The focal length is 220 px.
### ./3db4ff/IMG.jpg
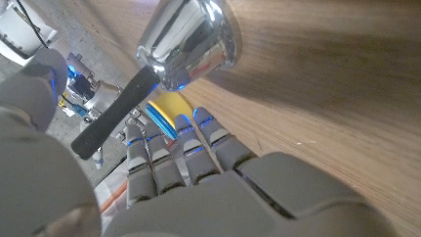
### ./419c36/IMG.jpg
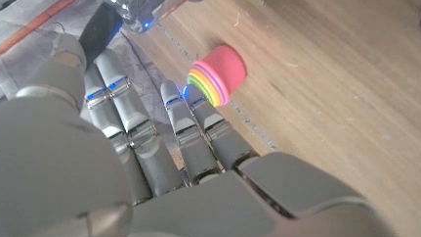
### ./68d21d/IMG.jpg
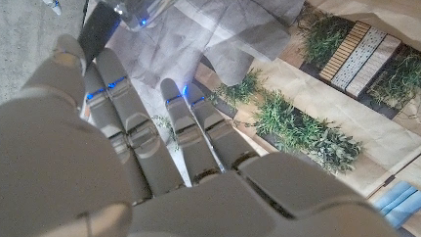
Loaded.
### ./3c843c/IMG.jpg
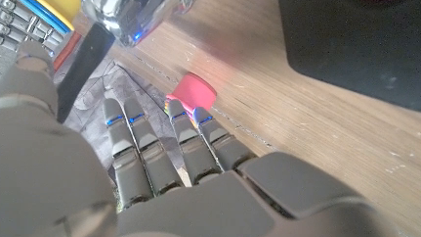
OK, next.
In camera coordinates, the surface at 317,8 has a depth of 10 cm.
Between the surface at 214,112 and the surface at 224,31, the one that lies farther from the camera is the surface at 214,112.
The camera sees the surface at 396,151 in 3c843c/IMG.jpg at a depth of 17 cm.
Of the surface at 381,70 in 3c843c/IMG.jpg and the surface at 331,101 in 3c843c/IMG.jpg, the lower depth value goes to the surface at 381,70 in 3c843c/IMG.jpg.
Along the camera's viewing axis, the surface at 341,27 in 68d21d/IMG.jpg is 56 cm out.
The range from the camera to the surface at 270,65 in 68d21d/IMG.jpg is 61 cm.
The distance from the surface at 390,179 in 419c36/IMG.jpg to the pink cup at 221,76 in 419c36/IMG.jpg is 19 cm.
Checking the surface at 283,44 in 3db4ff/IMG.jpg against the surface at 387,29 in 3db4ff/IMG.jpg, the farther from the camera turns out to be the surface at 283,44 in 3db4ff/IMG.jpg.
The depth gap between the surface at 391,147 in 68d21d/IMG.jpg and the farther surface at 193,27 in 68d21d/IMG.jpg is 15 cm.
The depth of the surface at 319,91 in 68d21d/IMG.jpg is 58 cm.
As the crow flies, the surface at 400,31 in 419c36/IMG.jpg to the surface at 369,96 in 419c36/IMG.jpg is 5 cm.
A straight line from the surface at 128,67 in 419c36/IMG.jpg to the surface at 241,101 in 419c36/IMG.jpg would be 47 cm long.
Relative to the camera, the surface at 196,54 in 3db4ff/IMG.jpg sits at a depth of 15 cm.
